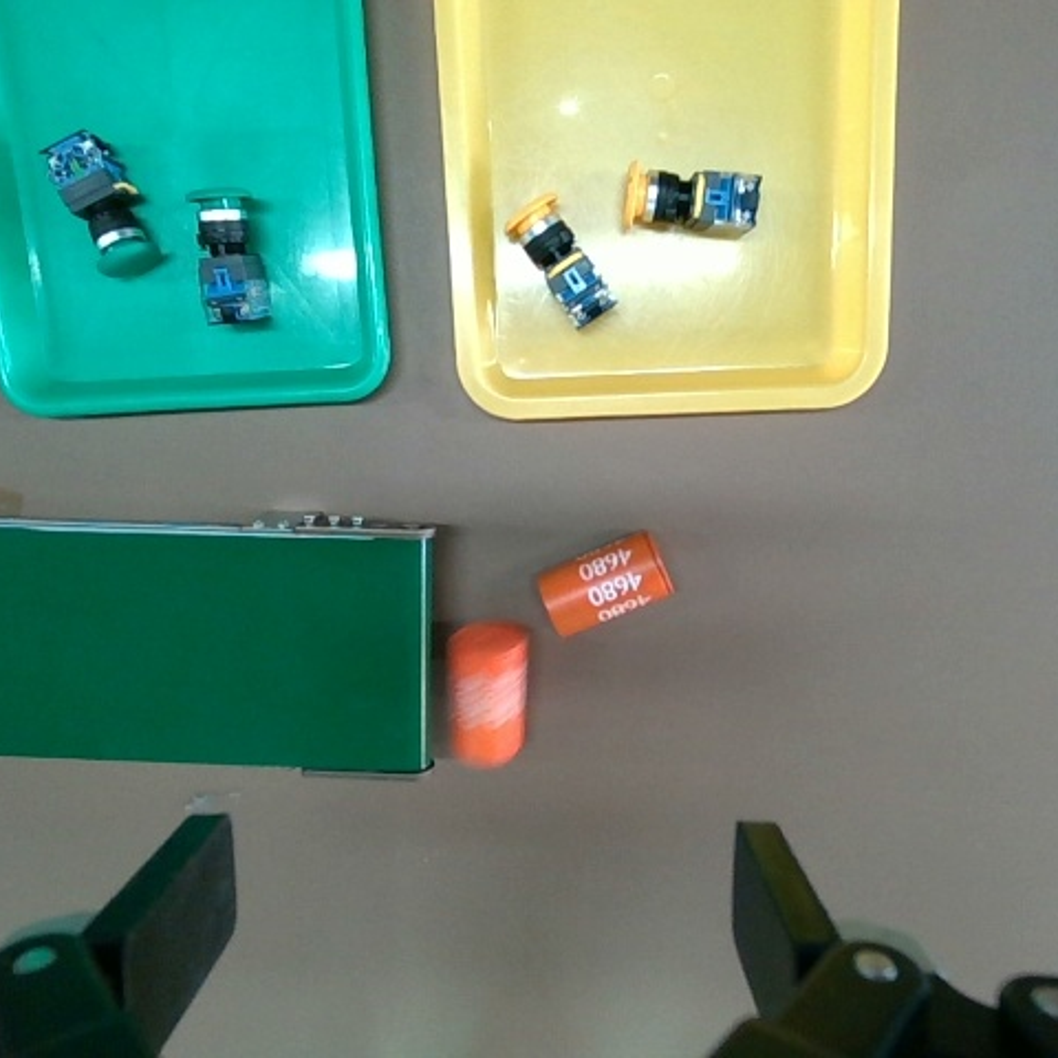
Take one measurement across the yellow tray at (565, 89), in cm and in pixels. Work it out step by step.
Real size ≈ 26.6 cm
Edge pixels: (448, 209), (889, 209)
Size in pixels = 889 - 448 = 441 px
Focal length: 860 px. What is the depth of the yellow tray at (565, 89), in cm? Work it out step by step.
Depth = focal length × real size / size in pixels = 860 × 26.6 / 441 = 51.9 cm
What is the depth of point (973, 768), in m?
0.595
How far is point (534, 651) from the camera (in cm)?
58.8
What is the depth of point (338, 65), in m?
0.516
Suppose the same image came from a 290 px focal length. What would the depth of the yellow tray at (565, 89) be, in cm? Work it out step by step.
Depth = focal length × real size / size in pixels = 290 × 26.6 / 441 = 17.5 cm
